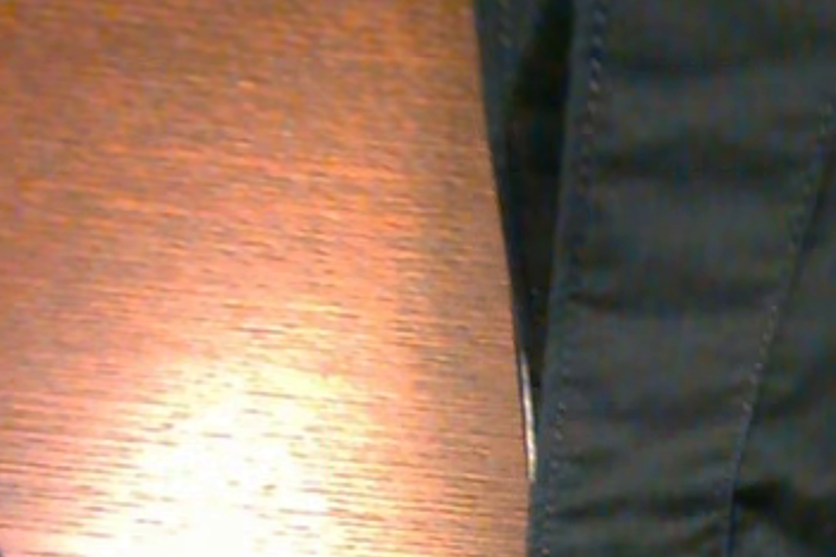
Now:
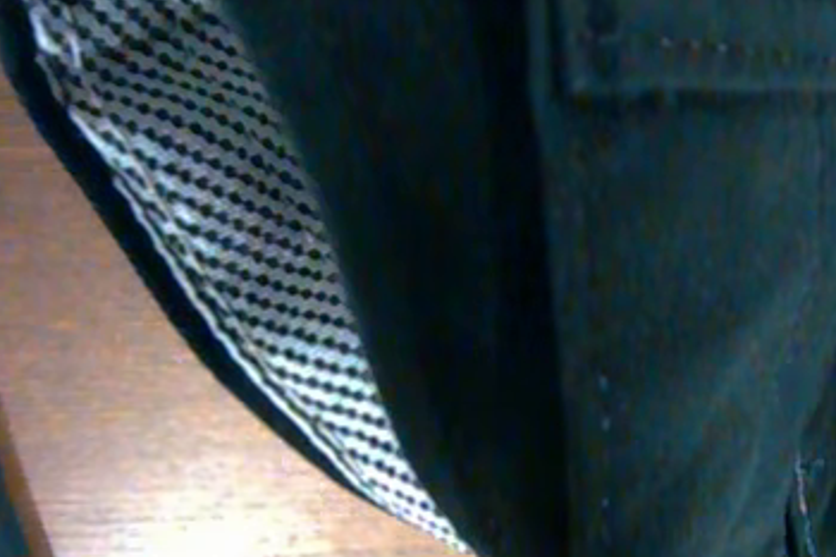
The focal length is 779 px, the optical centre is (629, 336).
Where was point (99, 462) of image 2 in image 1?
[3, 347]
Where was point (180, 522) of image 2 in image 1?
[118, 443]
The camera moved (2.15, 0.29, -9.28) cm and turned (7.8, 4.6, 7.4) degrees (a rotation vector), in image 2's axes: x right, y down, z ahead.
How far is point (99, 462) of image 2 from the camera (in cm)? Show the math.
In image 1: (3, 347)
Lens distortion: too large to triangulate
Depth ≈ 25.0 cm
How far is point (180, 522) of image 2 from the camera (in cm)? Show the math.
In image 1: (118, 443)
Lens distortion: small
Corrected for the turn = (118, 443) rotated by (-7.8, -4.6, -7.4) degrees = (30, 640)
Parallax in x = 30 − 180 = -150 px
Pixels from centre = 30 − 629 = -599 px
Depth = (focal length × move right − pixels from centre × move ahead) ÷ parallax = (779 × 2.15 − (-599) × (-9.28)) ÷ (-150) = (1674.85 − 5558.72) ÷ (-150) = -3883.87 ÷ (-150) = 25.9 cm
